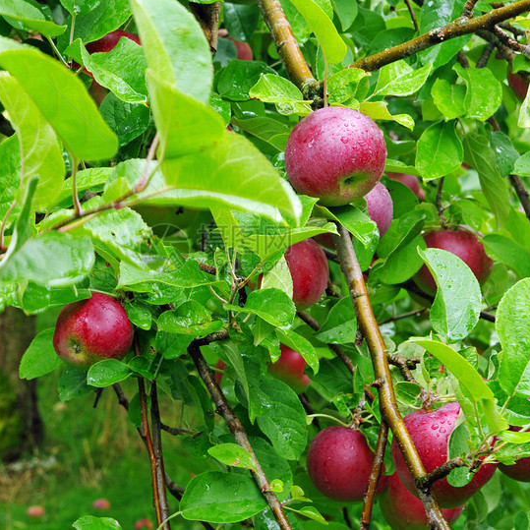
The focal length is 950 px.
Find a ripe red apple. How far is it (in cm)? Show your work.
Pixel: (438, 454)
Edges: (417, 410), (462, 503)
Span in the image = √((462 - 417)² + (503 - 410)²) = 103 px
True span ≈ 6.7 cm
Depth = focal length × true span / span in the image = 950 × 6.7 / 103 = 61.8 cm
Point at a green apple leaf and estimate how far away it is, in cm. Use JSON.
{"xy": [54, 96], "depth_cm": 47.9}
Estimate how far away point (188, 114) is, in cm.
46.2
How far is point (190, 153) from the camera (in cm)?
47.7
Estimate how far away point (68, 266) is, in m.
0.51
